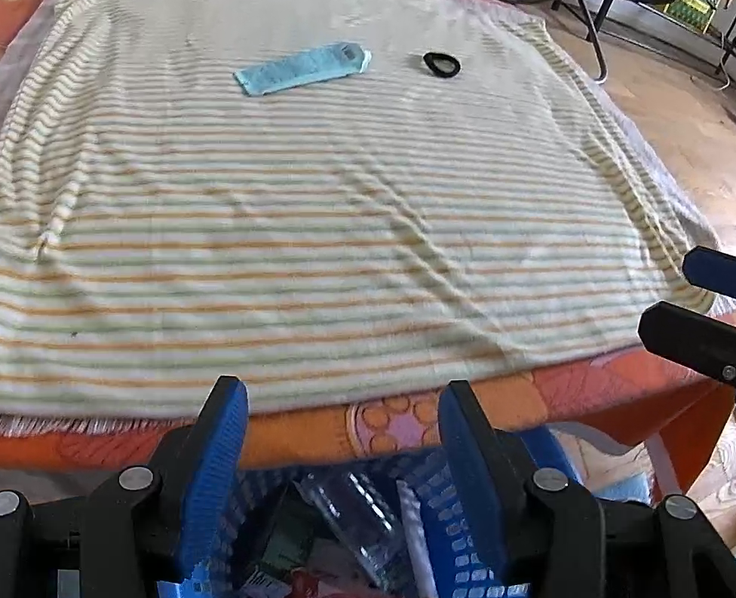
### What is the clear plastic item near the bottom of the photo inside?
The clear plastic item is in a blue basket.

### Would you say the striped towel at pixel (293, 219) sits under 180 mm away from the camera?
no

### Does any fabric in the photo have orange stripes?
Yes, it does.

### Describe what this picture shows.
A gripper's black and blue fingers reach toward a surface covered with striped cloth, where a light blue packet or tube and a small black ring lie, with a basket of items below.

